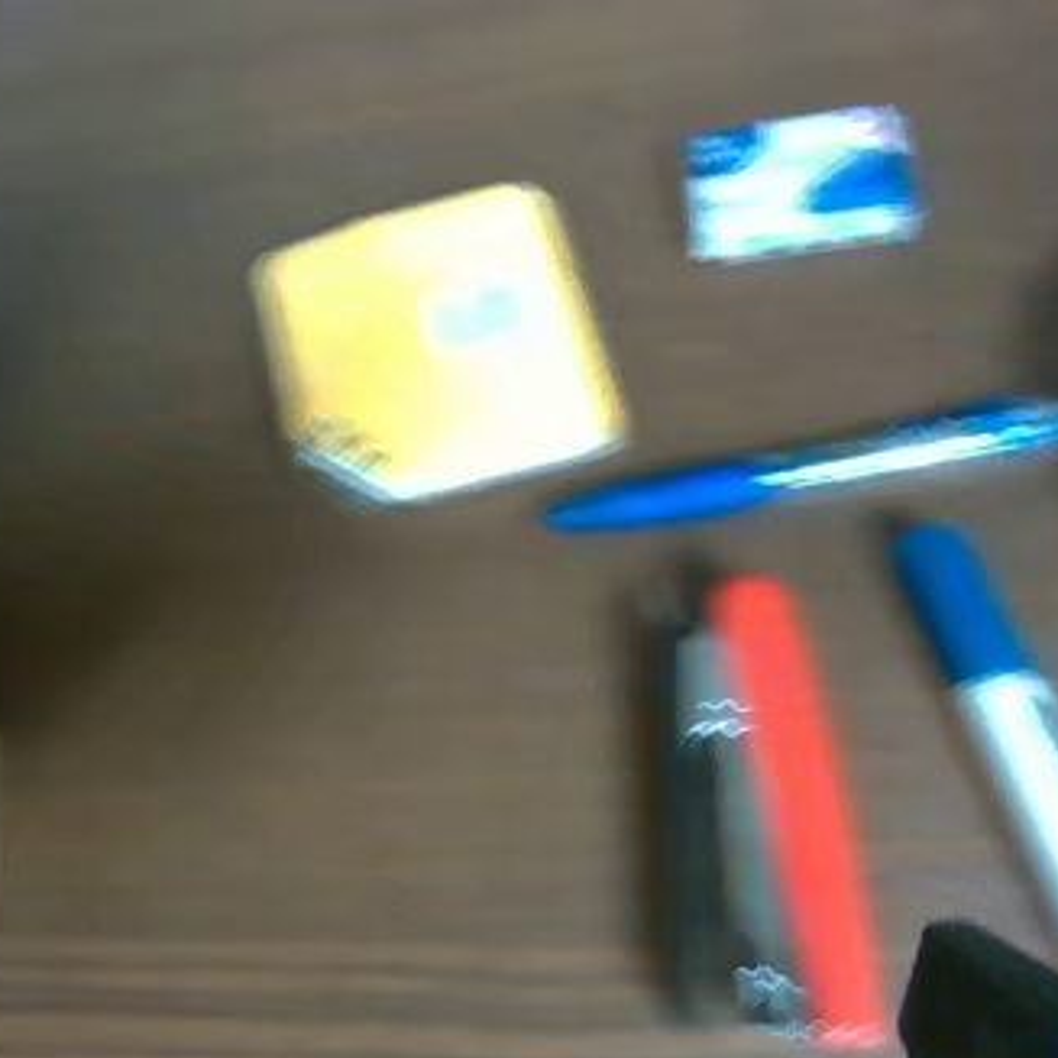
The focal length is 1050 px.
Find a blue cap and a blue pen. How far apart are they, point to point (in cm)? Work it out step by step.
Blue cap: at (952, 596), depth ≈ 24.6 cm
Blue pen: at (1011, 425), depth ≈ 25.9 cm
Gap in the image plane ≈ 4.8 cm
Depth gap = 25.9 - 24.6 = 1.3 cm
Total distance = sqrt(gap in the image plane^2 + depth gap^2) = sqrt(4.8^2 + 1.3^2) = 5.0 cm
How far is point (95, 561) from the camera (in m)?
0.298
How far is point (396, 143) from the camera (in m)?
0.324
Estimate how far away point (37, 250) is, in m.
0.334
